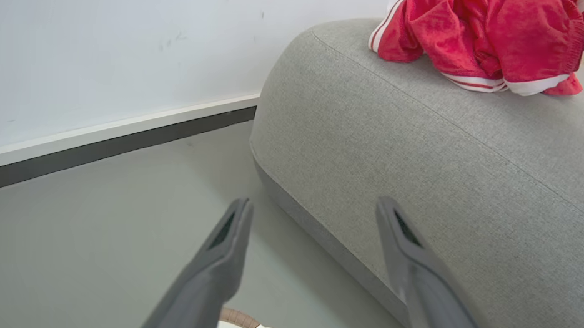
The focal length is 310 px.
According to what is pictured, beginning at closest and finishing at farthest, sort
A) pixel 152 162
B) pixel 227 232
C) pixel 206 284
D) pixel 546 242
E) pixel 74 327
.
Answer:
pixel 206 284 → pixel 227 232 → pixel 546 242 → pixel 74 327 → pixel 152 162

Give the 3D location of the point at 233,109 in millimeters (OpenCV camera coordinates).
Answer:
(-133, -126, 722)

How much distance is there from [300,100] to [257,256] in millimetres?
265

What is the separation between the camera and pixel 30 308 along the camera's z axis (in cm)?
35.8

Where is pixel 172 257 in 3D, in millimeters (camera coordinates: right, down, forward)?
(-182, 142, 461)

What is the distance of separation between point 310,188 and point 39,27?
40.7 cm

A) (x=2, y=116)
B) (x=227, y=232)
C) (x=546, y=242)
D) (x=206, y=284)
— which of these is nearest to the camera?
(x=206, y=284)

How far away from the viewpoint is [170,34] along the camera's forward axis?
1.713 feet

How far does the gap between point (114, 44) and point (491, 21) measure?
506 millimetres

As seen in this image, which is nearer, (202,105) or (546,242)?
(546,242)

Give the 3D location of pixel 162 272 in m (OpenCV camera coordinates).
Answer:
(-0.188, 0.158, 0.438)

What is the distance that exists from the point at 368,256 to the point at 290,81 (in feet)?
0.857

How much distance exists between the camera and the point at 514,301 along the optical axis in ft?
0.940

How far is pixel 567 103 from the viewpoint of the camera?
1.221 feet

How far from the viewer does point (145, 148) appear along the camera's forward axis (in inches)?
24.30

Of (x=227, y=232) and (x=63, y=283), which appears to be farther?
(x=63, y=283)

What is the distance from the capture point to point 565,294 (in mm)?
259

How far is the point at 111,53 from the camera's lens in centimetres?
47.6

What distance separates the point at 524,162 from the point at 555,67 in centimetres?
10.1

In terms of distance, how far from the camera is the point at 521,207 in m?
0.279

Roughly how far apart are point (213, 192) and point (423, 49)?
1.388 ft

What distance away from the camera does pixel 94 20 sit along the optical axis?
0.433m
